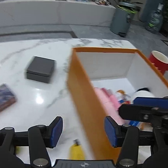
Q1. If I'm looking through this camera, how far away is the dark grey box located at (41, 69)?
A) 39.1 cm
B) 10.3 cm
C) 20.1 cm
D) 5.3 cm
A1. A) 39.1 cm

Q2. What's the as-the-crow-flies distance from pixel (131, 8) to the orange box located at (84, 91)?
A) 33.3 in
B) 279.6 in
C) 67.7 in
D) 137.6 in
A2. C) 67.7 in

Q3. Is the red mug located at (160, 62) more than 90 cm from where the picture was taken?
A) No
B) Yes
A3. A) No

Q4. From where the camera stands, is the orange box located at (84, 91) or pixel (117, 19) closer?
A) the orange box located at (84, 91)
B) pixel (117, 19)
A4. A) the orange box located at (84, 91)

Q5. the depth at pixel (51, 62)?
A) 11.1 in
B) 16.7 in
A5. B) 16.7 in

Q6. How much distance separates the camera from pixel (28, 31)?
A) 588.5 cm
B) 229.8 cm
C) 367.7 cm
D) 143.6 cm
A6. D) 143.6 cm

